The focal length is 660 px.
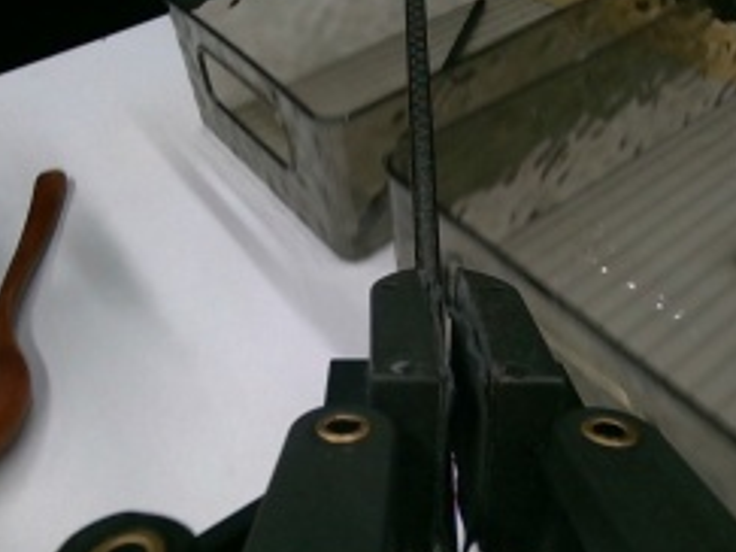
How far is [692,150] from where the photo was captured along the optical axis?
1.065ft

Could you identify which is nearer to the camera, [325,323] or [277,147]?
[325,323]

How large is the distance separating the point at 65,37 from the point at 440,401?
1.959 feet

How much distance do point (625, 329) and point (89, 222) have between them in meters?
0.255

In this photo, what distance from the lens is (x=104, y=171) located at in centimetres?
35.9

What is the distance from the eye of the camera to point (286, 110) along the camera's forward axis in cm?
25.7

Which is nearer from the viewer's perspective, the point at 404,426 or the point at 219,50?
the point at 404,426

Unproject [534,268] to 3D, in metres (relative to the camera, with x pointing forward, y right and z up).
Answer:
(0.280, 0.071, 0.003)

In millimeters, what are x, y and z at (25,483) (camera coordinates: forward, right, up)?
(235, -122, -74)

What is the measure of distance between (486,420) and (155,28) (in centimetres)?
46.8

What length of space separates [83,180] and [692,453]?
0.319 m

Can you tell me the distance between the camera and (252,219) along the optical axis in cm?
31.9

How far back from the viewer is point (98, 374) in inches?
10.44

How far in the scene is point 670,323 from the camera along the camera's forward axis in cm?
25.5

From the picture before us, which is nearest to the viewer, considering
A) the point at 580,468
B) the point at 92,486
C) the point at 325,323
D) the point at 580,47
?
the point at 580,468

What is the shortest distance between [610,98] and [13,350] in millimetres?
267

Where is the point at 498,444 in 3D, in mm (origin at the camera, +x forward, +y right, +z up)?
(72, 14, -18)

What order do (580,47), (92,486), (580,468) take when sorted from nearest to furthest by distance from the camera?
(580,468) < (92,486) < (580,47)

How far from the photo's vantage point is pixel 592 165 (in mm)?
305

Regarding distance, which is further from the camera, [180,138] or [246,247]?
[180,138]

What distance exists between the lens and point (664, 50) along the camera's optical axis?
0.283m

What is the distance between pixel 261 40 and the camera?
37.2 cm

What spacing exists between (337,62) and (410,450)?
0.367 meters
